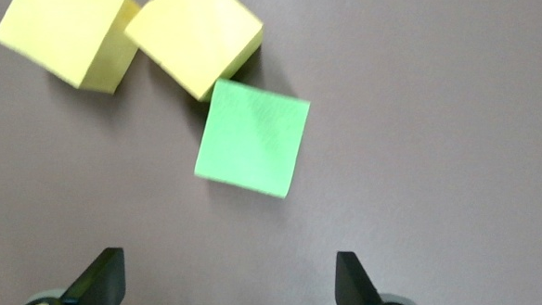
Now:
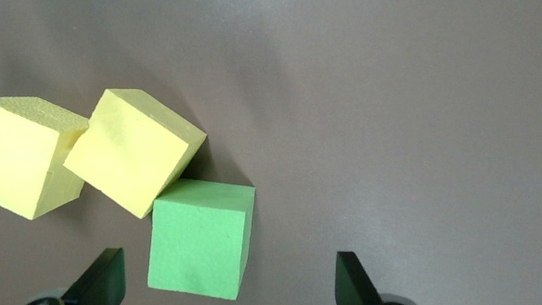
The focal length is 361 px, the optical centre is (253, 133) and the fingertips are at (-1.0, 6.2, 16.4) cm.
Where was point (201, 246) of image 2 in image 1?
[258, 135]
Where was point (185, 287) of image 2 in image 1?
[234, 178]
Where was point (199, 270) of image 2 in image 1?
[252, 161]
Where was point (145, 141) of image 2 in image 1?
[217, 15]
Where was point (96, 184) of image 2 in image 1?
[156, 55]
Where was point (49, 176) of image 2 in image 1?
[105, 43]
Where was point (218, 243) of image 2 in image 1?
[277, 134]
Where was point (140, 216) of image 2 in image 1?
[199, 96]
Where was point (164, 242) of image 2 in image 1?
[220, 127]
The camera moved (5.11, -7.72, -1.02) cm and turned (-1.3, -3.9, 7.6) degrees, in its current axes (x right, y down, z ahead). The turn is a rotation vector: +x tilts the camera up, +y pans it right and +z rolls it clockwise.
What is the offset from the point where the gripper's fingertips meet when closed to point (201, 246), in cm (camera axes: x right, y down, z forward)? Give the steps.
In image 1: (258, 135)
Lens distortion: small
Corrected for the turn = (258, 135) rotated by (1.3, 3.9, -7.6) degrees = (282, 125)
Disparity in y = 125 - 246 = -121 px
Pixels from centre = 125 - 133 = -8 px
Depth = (focal length * move down - pixels from centre * move ahead) / disparity = (361 * (-7.72) - (-8) * (-1.02)) / (-121) = (-2786.92 - 8.16) / (-121) = -2795.08 / (-121) = 23.1 cm
Right of the camera = (x - centre x) * depth / focal length = (201 - 253) * 23.1 / 361 = -3.3 cm
Down from the camera = (y - centre y) * depth / focal length = (246 - 133) * 23.1 / 361 = 7.2 cm
Offset = (right, down, depth) - fingertips = (-3.3, 7.2, 23.1) - (-1.0, 6.2, 16.4) = (-2.3, 1.0, 6.7) cm
Would the fingertips close on that exact spot? no
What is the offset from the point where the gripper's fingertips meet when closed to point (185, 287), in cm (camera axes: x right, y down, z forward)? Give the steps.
In image 1: (234, 178)
Lens distortion: small
Corrected for the turn = (234, 178) rotated by (1.3, 3.9, -7.6) degrees = (264, 170)
Disparity in y = 170 - 287 = -117 px
Pixels from centre = 170 - 133 = 37 px
Depth = (focal length * move down - pixels from centre * move ahead) / disparity = (361 * (-7.72) - 37 * (-1.02)) / (-117) = (-2786.92 - (-37.74)) / (-117) = -2749.18 / (-117) = 23.5 cm
Right of the camera = (x - centre x) * depth / focal length = (185 - 253) * 23.5 / 361 = -4.4 cm
Down from the camera = (y - centre y) * depth / focal length = (287 - 133) * 23.5 / 361 = 10.0 cm
Offset = (right, down, depth) - fingertips = (-4.4, 10.0, 23.5) - (-1.0, 6.2, 16.4) = (-3.4, 3.8, 7.1) cm
Would the fingertips close on that exact spot? no
